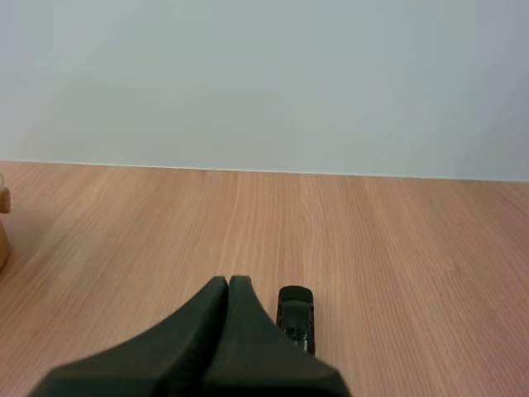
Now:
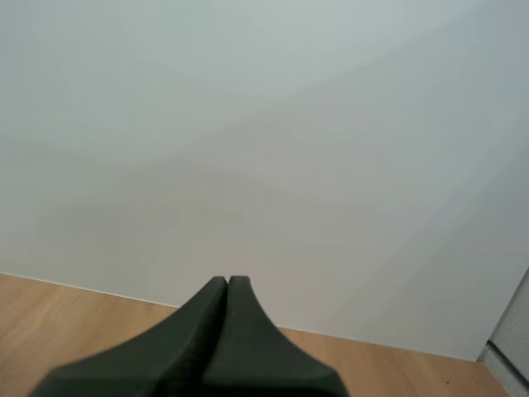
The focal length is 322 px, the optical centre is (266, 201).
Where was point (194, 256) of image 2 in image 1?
[239, 104]
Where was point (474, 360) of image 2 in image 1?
out of view
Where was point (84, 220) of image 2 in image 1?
[108, 82]
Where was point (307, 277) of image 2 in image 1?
[379, 107]
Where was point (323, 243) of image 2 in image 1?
[398, 55]
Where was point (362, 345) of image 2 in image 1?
[452, 184]
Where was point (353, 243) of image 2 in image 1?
[439, 47]
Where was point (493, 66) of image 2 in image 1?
out of view
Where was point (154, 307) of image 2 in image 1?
[207, 172]
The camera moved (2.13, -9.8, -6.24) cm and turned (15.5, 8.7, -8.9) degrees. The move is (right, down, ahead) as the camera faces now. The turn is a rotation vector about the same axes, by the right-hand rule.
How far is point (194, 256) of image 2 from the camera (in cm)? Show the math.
Match in image 1: (239, 104)
Lens distortion: small
Corrected for the turn = (239, 104) rotated by (-15.5, -8.7, 8.9) degrees = (199, 186)
Disparity in y = 186 - 256 = -70 px
Pixels from centre = 186 - 201 = -15 px
Depth = (focal length × move down - pixels from centre × move ahead) / disparity = (322 × (-9.8) - (-15) × (-6.24)) / (-70) = (-3155.6 - 93.6) / (-70) = -3249.2 / (-70) = 46.4 cm
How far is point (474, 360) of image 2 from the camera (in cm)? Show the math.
Match in image 1: out of view, so can't triangulate
Depth by eye ≈ 52.6 cm
